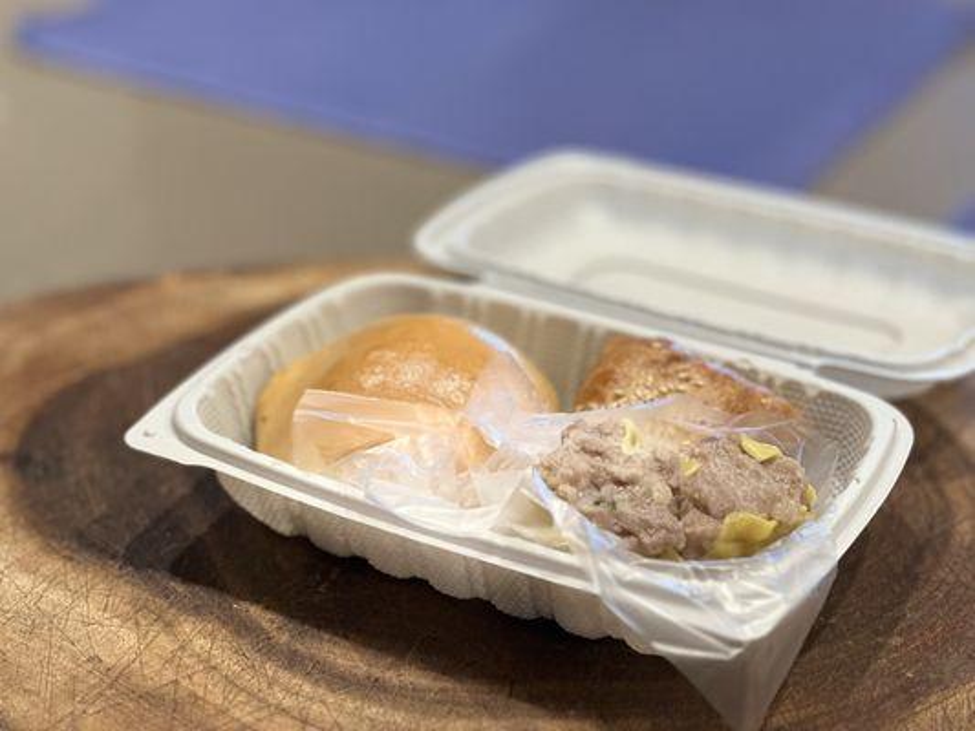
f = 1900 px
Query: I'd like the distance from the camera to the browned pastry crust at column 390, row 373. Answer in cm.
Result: 51.5 cm.
